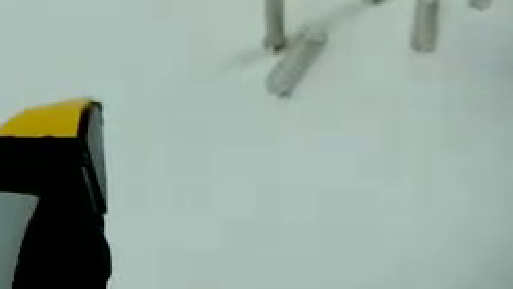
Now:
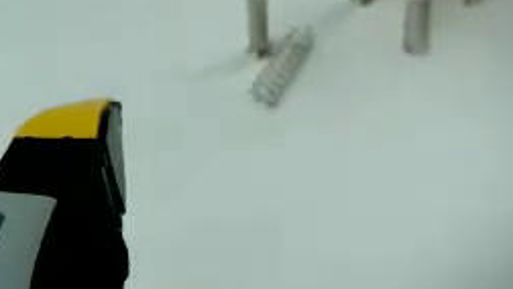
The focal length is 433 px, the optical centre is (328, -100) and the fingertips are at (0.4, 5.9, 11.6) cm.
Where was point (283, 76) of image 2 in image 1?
[296, 70]
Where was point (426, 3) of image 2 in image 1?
[434, 4]
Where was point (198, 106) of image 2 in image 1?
[211, 99]
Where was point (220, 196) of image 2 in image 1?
[231, 183]
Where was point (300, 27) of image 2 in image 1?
[313, 24]
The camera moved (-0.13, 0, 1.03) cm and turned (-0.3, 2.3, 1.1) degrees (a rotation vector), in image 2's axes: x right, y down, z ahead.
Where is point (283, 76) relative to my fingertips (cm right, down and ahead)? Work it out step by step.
In image 1: (296, 70)
Lens distortion: too large to triangulate
Estimated depth ≈ 23.0 cm
Right of the camera ≈ -2.5 cm
Down from the camera ≈ 10.0 cm
From the fingertips = (right, down, depth) - fingertips = (-2.5, 10.0, 23.0) - (0.4, 5.9, 11.6) = (-2.9, 4.1, 11.4) cm
Between the fingers? no
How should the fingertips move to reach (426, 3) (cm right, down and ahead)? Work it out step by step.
In image 1: (434, 4)
Lens distortion: small
Without the rotation = (434, 4) rotated by (0.3, -2.3, -1.1) degrees = (418, -1)
Shift in x = 418 - 426 = -8 px, too small to triangulate
Estimated depth ≈ 28.7 cm
Right of the camera ≈ 6.8 cm
Down from the camera ≈ 7.1 cm
From the fingertips = (right, down, depth) - fingertips = (6.8, 7.1, 28.7) - (0.4, 5.9, 11.6) = (6.4, 1.2, 17.1) cm
Between the fingers? no
